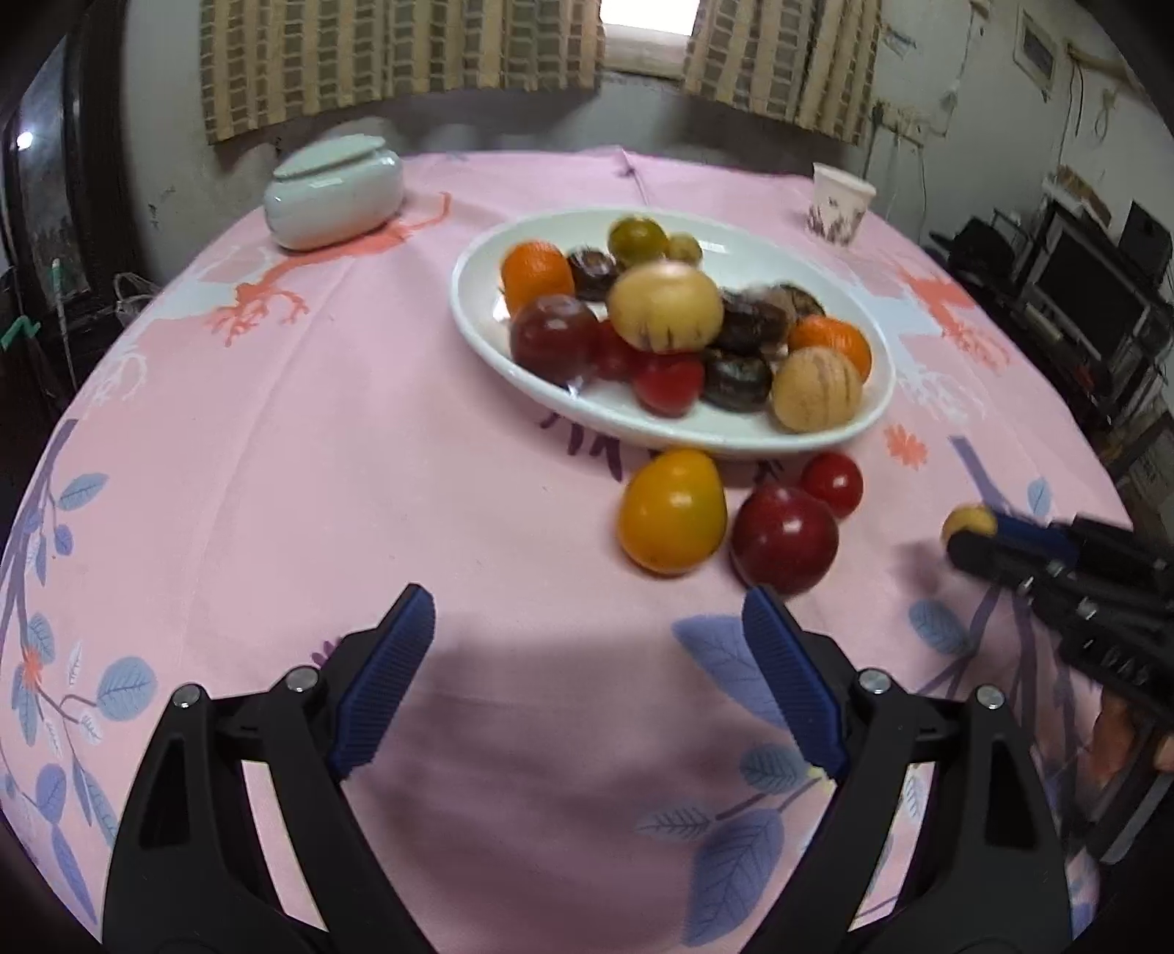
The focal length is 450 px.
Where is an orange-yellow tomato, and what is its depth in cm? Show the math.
Location: (670, 528)
Endpoints: (656, 458), (684, 571)
Size in the image = sqrt((684 - 656)^2 + (571 - 458)^2) = 116 px
Physical size: about 3.9 cm
Depth = focal length * physical size / size in the image = 450 * 3.9 / 116 = 15.1 cm
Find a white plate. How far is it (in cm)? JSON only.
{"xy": [739, 260], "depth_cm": 30.3}
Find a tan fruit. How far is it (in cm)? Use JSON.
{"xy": [817, 382], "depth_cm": 16.3}
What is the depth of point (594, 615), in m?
0.147
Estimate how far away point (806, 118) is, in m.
0.634
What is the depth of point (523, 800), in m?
0.106
